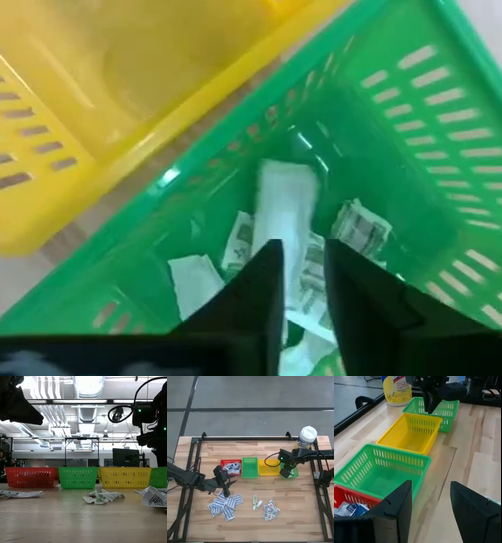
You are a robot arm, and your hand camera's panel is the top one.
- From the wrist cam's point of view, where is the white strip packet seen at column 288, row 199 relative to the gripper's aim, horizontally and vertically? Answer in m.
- left: 0.006 metres, up: 0.006 metres
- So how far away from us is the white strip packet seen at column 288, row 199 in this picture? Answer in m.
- 0.138 metres
